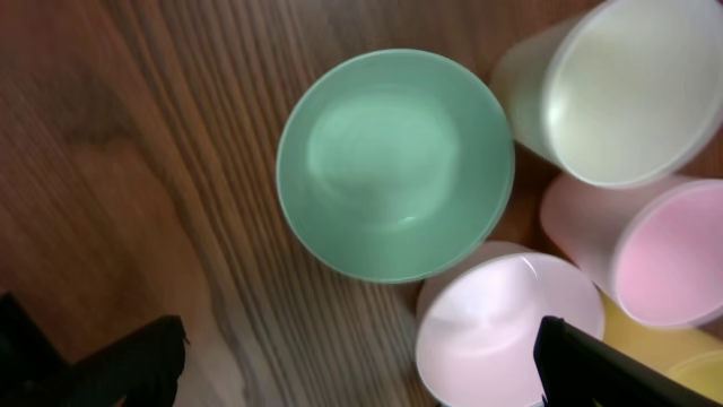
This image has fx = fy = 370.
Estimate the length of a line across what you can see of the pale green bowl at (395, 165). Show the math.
Real span ≈ 12.5 cm
Edges: (395, 50), (395, 280)
Span in pixels = 280 - 50 = 230 px
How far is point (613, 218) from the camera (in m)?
0.176
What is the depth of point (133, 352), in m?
0.075
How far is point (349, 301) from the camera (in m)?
0.264
